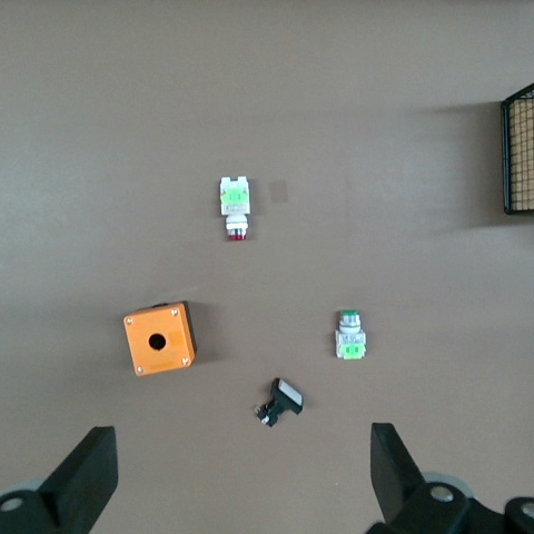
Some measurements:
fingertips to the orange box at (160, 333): 40.2 cm.
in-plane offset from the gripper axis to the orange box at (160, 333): 13.3 cm to the left / 4.9 cm down.
